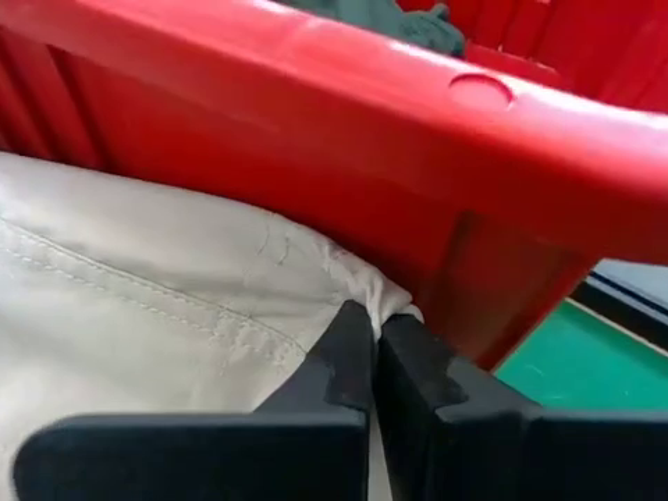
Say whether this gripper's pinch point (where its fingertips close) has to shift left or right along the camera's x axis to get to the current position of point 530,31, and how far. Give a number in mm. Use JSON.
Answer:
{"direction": "right", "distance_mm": 186}

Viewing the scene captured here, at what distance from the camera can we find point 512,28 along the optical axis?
448 mm

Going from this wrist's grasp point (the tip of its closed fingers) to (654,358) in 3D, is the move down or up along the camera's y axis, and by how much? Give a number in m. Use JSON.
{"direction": "down", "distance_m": 0.051}

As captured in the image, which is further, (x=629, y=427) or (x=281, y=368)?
(x=281, y=368)

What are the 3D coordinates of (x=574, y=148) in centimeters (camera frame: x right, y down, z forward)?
(3.6, -1.5, 6.8)

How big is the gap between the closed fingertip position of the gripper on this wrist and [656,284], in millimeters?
315

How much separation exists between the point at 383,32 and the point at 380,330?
373 millimetres

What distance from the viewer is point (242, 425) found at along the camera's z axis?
33 millimetres

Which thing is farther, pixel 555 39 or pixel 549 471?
pixel 555 39

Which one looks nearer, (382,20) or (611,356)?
(611,356)

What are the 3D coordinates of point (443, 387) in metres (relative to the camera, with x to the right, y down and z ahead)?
(0.016, 0.020, 0.066)

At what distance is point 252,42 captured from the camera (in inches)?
3.02

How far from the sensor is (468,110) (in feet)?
0.233

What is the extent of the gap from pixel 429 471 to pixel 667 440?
0.033 meters

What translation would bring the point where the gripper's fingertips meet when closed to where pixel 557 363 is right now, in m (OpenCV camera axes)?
(0.133, 0.052, 0.175)

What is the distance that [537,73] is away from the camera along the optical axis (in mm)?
445

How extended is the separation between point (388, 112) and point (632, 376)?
0.292 meters

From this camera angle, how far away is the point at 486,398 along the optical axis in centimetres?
6.3

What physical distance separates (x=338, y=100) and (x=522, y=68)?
1.464ft

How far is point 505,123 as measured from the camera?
0.229ft

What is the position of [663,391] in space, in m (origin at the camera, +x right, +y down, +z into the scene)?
(0.199, 0.086, 0.278)

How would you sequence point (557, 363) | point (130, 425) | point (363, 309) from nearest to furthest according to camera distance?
point (130, 425)
point (363, 309)
point (557, 363)

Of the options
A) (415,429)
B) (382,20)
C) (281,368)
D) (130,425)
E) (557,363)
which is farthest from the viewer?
(382,20)

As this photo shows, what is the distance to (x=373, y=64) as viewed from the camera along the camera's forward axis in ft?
0.247

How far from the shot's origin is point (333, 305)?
0.123m

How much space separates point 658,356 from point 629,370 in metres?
0.028

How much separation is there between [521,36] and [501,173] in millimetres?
456
